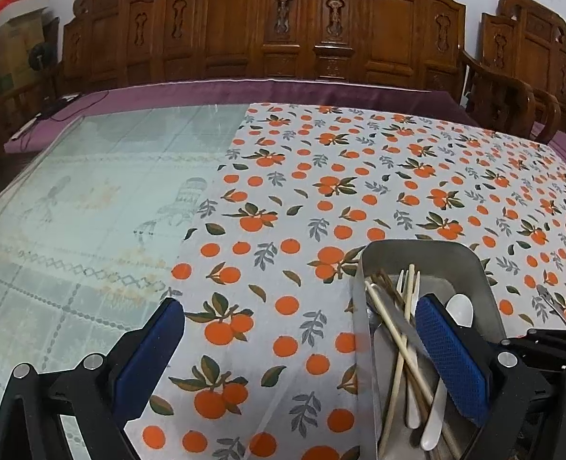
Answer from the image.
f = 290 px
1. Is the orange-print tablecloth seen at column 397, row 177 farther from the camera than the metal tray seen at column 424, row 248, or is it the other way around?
The orange-print tablecloth.
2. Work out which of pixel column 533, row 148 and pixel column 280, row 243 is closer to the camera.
Pixel column 280, row 243.
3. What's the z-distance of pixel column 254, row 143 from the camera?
49 cm.
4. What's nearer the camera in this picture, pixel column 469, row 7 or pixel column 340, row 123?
Pixel column 340, row 123.
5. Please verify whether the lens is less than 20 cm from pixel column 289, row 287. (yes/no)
No.
